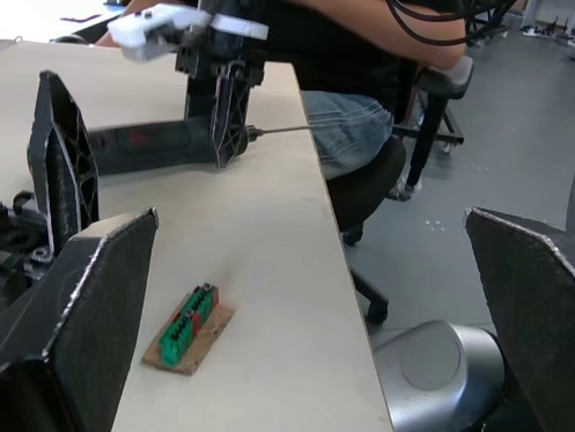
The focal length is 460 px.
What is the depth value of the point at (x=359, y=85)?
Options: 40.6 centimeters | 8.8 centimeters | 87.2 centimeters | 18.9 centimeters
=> 87.2 centimeters
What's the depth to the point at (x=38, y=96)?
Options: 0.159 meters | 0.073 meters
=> 0.159 meters
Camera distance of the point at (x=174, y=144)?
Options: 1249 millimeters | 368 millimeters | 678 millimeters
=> 368 millimeters
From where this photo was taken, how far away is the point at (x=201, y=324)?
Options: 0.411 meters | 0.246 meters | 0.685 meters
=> 0.246 meters
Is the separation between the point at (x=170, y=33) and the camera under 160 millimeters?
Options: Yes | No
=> No
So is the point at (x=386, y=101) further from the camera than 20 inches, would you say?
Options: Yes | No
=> Yes
